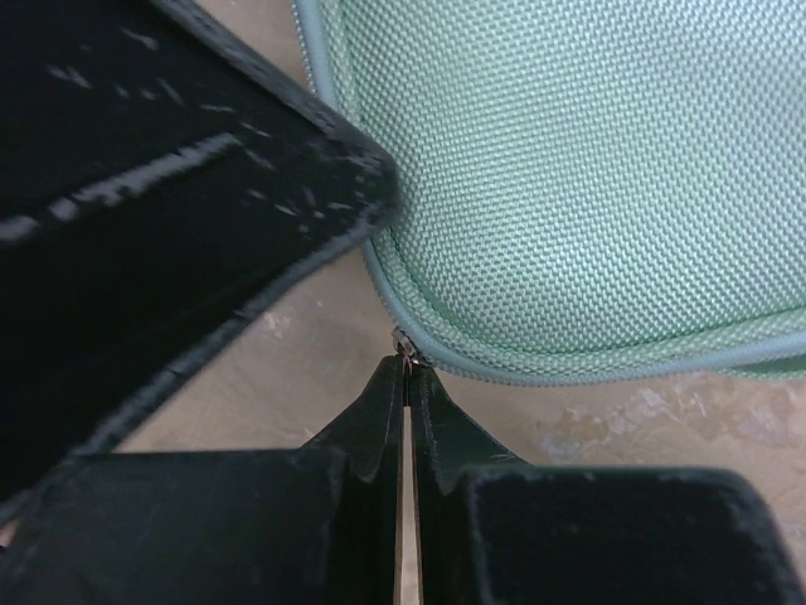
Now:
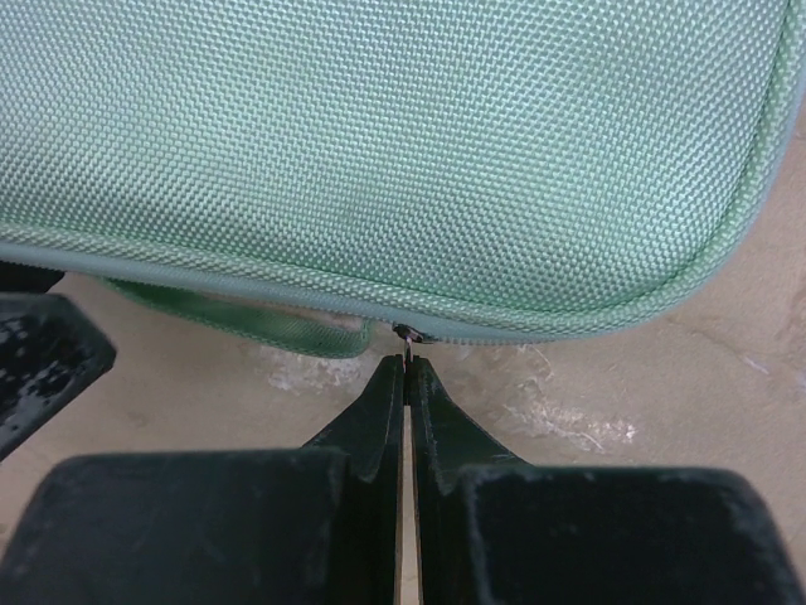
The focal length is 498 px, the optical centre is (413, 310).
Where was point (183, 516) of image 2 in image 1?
on the gripper
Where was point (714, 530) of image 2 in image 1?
on the gripper
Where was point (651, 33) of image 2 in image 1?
out of view
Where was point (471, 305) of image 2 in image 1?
moved
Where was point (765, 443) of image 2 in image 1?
out of view
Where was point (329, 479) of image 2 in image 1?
on the gripper
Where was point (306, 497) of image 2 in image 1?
on the gripper
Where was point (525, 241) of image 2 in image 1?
moved
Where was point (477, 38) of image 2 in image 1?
out of view
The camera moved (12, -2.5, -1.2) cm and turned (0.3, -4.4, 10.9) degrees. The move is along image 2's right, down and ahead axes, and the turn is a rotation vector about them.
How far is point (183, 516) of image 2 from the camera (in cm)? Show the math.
Same point in image 1: it moves with the camera, so can't triangulate
Depth by eye ≈ 3.1 cm
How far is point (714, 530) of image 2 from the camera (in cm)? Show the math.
Same point in image 1: it moves with the camera, so can't triangulate
Depth by eye ≈ 3.1 cm
